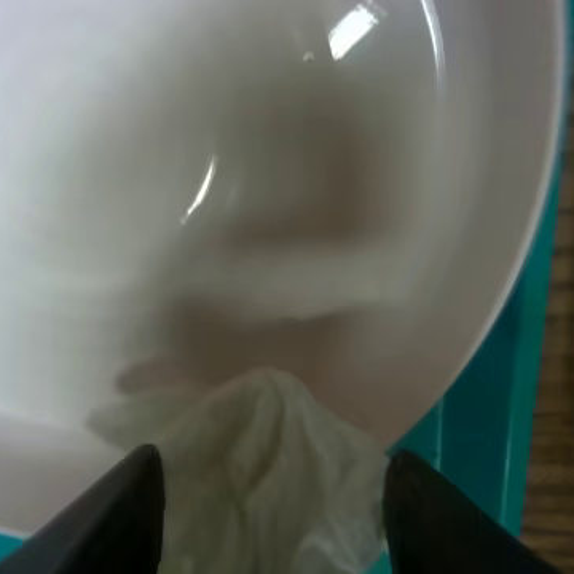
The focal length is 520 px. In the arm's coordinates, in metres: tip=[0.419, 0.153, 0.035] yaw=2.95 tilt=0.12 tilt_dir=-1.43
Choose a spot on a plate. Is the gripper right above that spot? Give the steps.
Plate: pixel (115, 198)
Where the gripper would land: (272, 461)
Error right in the image ~ -0.037 m
Error up in the image ~ 0.045 m
Image right, in the arm's axes = (cos(yaw), sin(yaw)) = (cos(2.95), sin(2.95)) = (-0.982, 0.190)
Image up, in the arm's axes = (-sin(yaw), cos(yaw)) = (-0.190, -0.982)
Move = error right * image right + error up * image up = -0.037 * (-0.982, 0.190) + 0.045 * (-0.190, -0.982) = (0.028, -0.051) m
New position = tip + move = (0.419, 0.153) + (0.028, -0.051) = (0.447, 0.102) m
Distance to move = sqrt(0.028**2 + (-0.051)**2) = 0.058 m
Lined up (within 0.02 m)? 0.058 >= 0.02, so no
